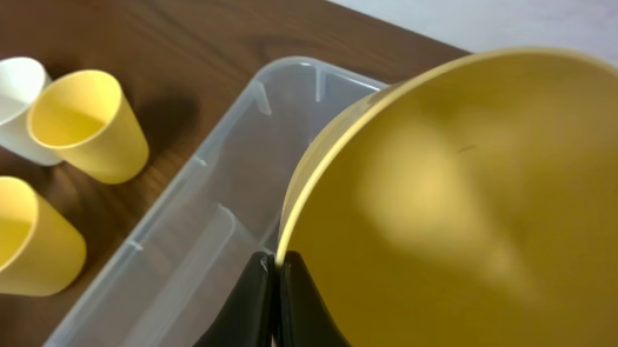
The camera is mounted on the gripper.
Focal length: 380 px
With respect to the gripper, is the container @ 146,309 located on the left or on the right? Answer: Left
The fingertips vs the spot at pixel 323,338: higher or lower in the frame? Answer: Higher
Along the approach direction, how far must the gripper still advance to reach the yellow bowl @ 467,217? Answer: 46 millimeters
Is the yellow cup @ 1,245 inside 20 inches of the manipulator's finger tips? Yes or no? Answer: Yes
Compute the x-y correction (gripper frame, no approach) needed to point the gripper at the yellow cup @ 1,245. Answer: Left 204 millimeters and down 116 millimeters
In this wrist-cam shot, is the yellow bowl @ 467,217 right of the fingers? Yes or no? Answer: Yes
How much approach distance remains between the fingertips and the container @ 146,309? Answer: 62 millimeters
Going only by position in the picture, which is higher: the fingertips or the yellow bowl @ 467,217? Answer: The yellow bowl @ 467,217
